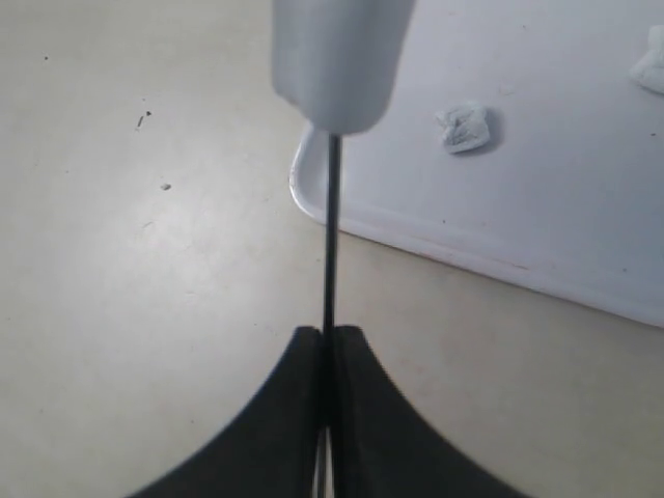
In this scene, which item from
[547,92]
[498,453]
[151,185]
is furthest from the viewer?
[151,185]

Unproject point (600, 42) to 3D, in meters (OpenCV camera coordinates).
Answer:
(0.134, -0.092, 0.256)

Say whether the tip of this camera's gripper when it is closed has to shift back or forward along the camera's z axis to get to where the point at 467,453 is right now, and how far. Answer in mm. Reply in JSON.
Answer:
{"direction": "forward", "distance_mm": 106}

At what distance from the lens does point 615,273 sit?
224 millimetres

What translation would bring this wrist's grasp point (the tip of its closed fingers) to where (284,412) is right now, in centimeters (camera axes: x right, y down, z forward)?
(-0.7, -0.3, -4.0)

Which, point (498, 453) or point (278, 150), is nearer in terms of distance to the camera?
point (498, 453)

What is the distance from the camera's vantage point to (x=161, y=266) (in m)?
0.322

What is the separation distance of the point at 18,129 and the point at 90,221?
12.9cm

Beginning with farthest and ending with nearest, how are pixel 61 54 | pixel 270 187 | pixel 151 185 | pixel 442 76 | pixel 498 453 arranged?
pixel 61 54, pixel 151 185, pixel 270 187, pixel 442 76, pixel 498 453

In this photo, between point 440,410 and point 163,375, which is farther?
point 163,375

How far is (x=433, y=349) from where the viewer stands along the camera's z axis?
244mm

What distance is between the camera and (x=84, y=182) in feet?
1.214

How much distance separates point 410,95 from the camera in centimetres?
28.7

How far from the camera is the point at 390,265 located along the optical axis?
0.264 meters

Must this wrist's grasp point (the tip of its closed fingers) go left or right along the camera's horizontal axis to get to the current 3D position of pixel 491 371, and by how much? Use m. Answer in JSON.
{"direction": "right", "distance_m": 0.073}

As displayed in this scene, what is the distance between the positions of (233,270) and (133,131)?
0.141 m

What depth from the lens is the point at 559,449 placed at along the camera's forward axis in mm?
213

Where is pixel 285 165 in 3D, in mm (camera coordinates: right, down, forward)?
(-27, -37, 307)

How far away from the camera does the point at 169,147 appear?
34.7 cm

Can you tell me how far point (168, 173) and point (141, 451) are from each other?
0.170m

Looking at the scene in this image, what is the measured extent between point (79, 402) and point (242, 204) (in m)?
0.157

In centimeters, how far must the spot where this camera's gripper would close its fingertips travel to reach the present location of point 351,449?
4.9

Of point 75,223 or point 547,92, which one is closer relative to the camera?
point 547,92

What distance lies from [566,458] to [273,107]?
24.3cm

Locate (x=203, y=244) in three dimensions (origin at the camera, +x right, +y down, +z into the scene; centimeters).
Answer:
(-7.8, 1.0, 31.4)

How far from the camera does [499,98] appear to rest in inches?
10.51

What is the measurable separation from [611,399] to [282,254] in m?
0.172
